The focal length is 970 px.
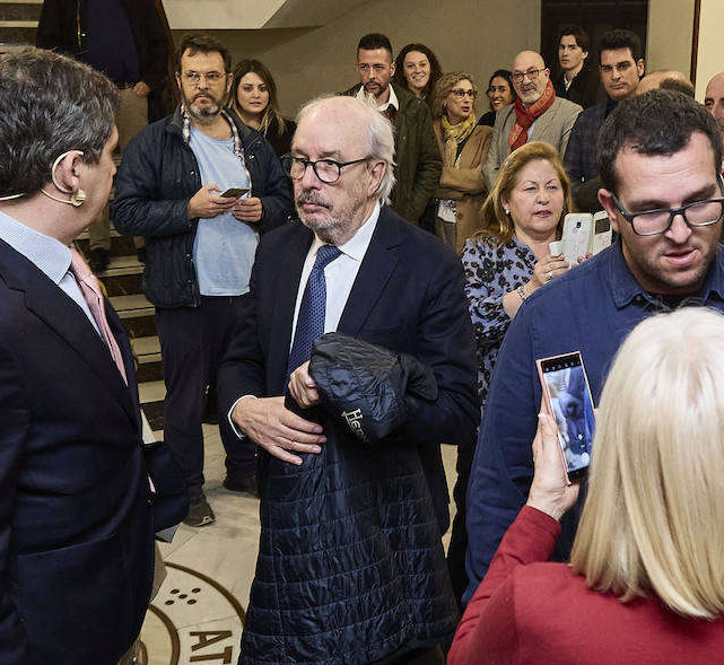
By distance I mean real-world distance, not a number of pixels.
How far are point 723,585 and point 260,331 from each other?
1499 mm

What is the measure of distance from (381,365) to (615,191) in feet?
1.88

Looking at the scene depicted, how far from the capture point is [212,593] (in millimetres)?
3629

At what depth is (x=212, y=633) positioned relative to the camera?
3.38m

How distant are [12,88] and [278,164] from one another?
2.60 meters

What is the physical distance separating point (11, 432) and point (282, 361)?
0.77m

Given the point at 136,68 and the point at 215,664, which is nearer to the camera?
the point at 215,664

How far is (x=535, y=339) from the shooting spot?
1807 millimetres

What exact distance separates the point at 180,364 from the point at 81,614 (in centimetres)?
249

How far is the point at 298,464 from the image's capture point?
83.4 inches

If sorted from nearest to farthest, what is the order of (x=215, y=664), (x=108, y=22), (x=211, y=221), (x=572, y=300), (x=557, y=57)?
(x=572, y=300) < (x=215, y=664) < (x=211, y=221) < (x=108, y=22) < (x=557, y=57)

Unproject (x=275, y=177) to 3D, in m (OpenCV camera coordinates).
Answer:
(-0.37, -0.66, 4.23)

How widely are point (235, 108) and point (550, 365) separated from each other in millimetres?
3449

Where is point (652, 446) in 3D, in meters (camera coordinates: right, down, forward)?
(0.31, 0.12, 1.02)

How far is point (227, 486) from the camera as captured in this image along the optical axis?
4542 mm

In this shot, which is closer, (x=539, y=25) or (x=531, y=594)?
(x=531, y=594)

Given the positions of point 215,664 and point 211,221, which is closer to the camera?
point 215,664

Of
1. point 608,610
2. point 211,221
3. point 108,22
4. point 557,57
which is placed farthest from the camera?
point 557,57

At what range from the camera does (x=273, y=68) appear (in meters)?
10.0

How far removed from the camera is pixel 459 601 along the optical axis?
2936 mm

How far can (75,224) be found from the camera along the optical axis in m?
1.77

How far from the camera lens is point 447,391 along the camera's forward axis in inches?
86.7

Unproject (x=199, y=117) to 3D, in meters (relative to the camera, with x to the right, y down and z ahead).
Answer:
(-0.67, -0.89, 4.10)
